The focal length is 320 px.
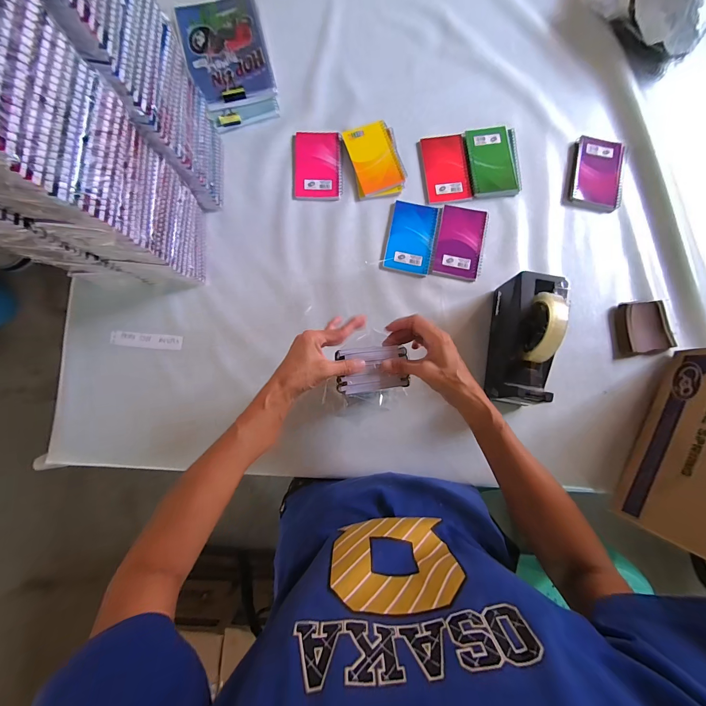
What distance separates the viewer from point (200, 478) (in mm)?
333

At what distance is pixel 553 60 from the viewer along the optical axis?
2.123 ft

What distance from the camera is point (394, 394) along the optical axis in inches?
21.64

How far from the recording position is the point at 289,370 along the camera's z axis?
1.244 feet

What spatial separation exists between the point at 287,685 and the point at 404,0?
1.049m

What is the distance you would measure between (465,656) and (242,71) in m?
0.873

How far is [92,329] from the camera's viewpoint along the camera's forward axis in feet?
1.798

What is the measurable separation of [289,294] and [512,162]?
0.494m

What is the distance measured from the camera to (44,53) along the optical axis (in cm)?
25.0

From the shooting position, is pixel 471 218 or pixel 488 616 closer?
pixel 488 616

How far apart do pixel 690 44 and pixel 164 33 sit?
0.901 m

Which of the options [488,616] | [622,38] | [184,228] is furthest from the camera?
[622,38]

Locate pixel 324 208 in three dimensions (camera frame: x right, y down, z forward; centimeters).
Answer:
(-5.2, -26.8, 58.7)

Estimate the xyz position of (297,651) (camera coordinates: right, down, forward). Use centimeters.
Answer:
(-3.7, 20.0, 21.2)

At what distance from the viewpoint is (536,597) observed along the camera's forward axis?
24.2 cm

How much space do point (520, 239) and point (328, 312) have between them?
0.388m

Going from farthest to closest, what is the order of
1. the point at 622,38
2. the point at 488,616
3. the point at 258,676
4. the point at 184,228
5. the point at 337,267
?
1. the point at 622,38
2. the point at 337,267
3. the point at 184,228
4. the point at 488,616
5. the point at 258,676

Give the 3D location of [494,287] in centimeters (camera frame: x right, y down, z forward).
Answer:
(25.9, -11.9, 57.7)

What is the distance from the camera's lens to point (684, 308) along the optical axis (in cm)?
59.5

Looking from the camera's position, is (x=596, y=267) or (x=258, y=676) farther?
(x=596, y=267)

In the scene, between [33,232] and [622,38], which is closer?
[33,232]

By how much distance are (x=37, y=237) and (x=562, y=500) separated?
67.2 cm

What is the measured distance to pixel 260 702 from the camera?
18.9 centimetres
